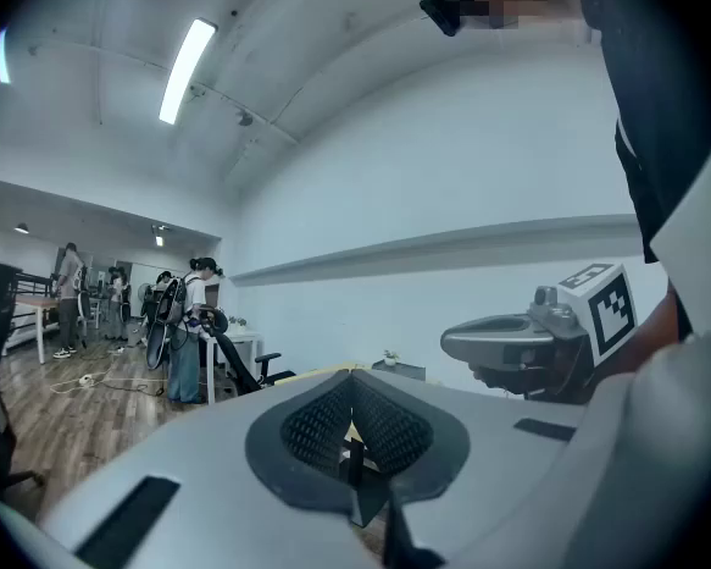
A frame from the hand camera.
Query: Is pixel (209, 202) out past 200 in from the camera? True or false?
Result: False.
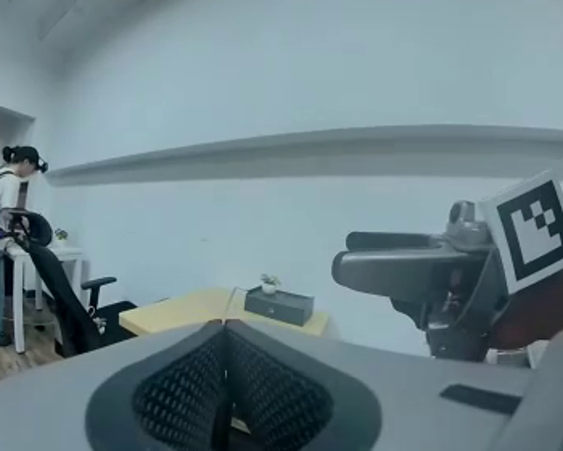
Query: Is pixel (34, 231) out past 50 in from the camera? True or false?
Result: False.
